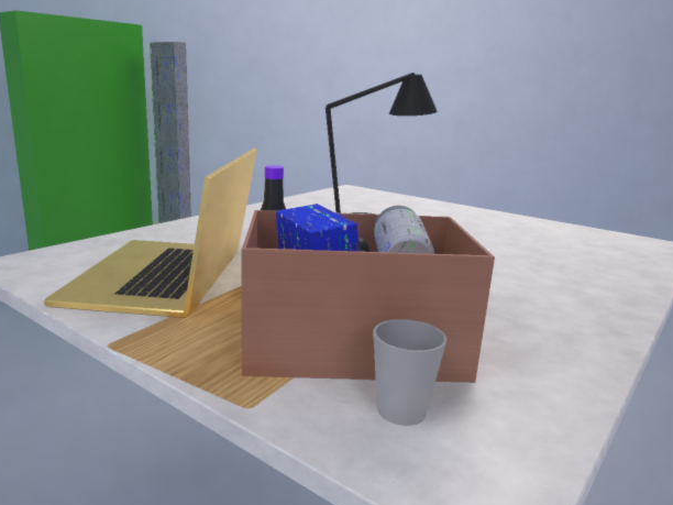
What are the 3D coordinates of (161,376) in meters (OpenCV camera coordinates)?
(-0.221, 0.157, 0.669)

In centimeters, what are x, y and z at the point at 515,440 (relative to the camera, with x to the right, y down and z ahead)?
(19.2, 20.3, 59.7)

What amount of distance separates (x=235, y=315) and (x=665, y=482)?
6.120ft

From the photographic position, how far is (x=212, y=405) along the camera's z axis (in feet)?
2.028

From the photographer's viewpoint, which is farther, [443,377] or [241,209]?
[241,209]

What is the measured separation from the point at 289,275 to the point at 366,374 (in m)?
0.166

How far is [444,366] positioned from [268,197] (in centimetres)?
36.6

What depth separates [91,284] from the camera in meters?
0.914

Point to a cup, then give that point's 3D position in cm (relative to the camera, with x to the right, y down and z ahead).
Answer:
[406,369], at (7.3, 12.3, 57.7)

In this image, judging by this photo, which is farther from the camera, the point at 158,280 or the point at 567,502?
the point at 158,280

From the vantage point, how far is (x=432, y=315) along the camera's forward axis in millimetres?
674

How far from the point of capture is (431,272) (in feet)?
2.155

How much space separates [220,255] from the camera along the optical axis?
3.220ft

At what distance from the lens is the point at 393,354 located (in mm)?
576

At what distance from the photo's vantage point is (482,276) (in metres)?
0.663

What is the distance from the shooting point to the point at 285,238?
74.1 centimetres

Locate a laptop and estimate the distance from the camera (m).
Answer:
(167, 264), 1.031 m

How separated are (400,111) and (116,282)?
790mm

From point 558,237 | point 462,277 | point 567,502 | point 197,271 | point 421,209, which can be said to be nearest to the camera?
point 567,502
